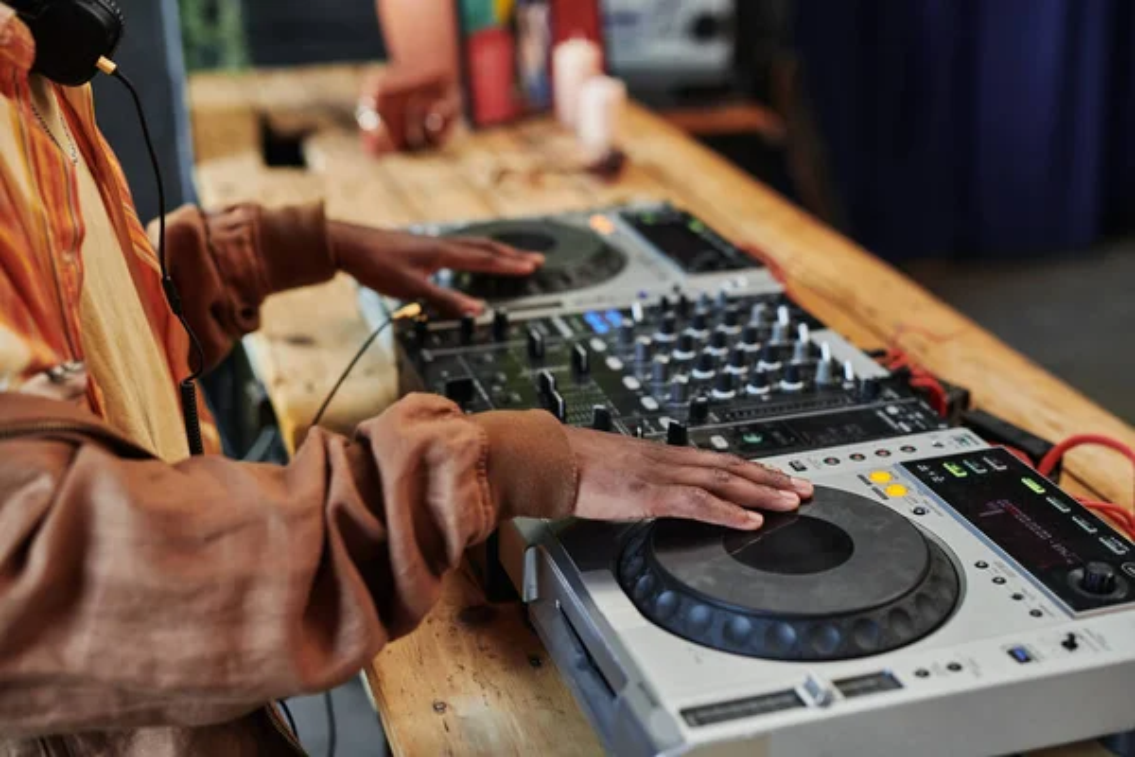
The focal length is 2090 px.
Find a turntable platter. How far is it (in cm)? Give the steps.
Pixel: (793, 581)
Opposite edges: (619, 581), (956, 581)
Size in pixels = 956 − 619 = 337 px
Real size ≈ 19.2 cm
Distance from the camera = focal length × real size ÷ size in pixels = 2090 × 19.2 ÷ 337 = 119.1 cm
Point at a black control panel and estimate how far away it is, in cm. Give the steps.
Pixel: (666, 375)
Opposite edges: (401, 349), (939, 421)
Size in pixels = √((939 − 401)² + (421 − 349)²) = 543 px
Real size ≈ 38.2 cm
Distance from the camera = focal length × real size ÷ size in pixels = 2090 × 38.2 ÷ 543 = 147.0 cm
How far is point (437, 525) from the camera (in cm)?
117.6
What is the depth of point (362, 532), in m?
1.16
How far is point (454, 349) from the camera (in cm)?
154.1
